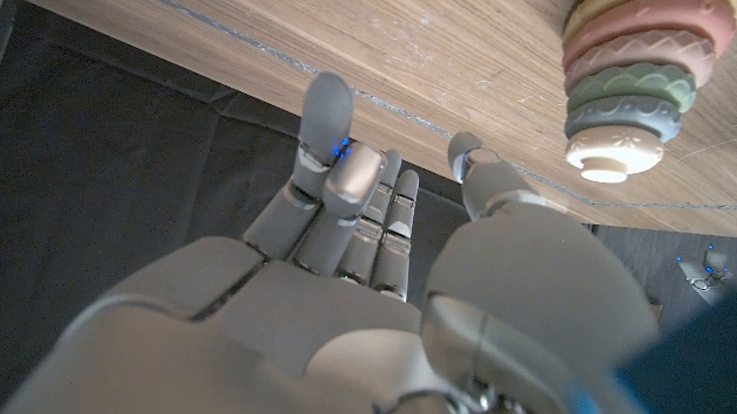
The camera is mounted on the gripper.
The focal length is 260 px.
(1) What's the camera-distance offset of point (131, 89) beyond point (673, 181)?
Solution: 15.8 centimetres
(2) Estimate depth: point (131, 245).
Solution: 55.5 centimetres
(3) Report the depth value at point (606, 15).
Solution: 17.3 centimetres
